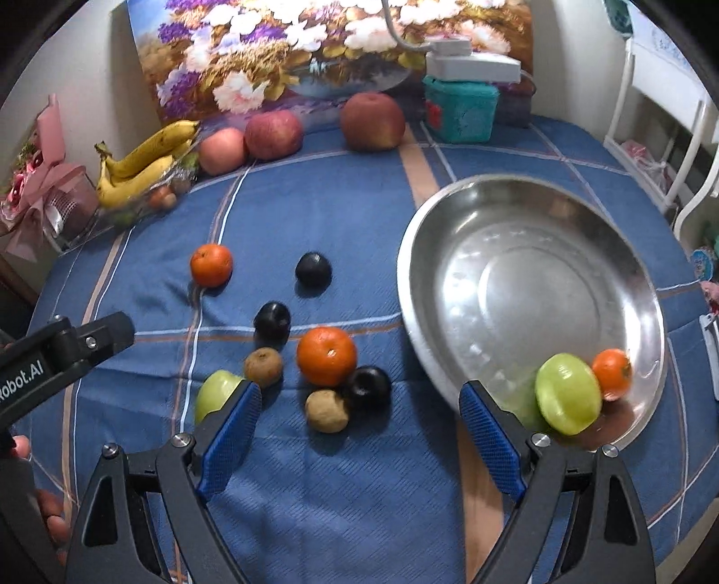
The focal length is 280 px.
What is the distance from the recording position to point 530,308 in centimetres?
17.9

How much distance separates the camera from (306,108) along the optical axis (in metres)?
0.316

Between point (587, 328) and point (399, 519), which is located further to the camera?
point (587, 328)

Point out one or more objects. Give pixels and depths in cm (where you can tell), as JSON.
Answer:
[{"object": "green fruit", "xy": [216, 393], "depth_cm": 14.2}, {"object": "steel bowl", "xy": [517, 234], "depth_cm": 21.1}, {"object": "small orange", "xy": [611, 373]}]

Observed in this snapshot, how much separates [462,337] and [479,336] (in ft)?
0.041

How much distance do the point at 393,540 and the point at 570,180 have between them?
0.410 m

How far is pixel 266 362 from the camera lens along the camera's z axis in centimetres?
16.4

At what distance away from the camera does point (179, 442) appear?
63 mm

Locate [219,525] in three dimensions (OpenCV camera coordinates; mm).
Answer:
(-95, 149, 126)

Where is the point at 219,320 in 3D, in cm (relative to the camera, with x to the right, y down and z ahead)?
(-11.3, 0.9, 20.4)

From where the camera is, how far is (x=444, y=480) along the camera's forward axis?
133 millimetres

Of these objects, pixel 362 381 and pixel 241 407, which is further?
pixel 362 381

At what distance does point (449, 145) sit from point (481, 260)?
0.614 ft

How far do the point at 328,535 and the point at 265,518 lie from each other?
42 millimetres

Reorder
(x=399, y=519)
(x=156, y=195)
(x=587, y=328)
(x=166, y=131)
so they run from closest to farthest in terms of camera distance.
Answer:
(x=399, y=519), (x=587, y=328), (x=166, y=131), (x=156, y=195)

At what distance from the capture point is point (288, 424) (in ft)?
0.530

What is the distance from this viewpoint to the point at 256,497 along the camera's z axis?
0.452 ft

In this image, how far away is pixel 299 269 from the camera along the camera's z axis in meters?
0.201
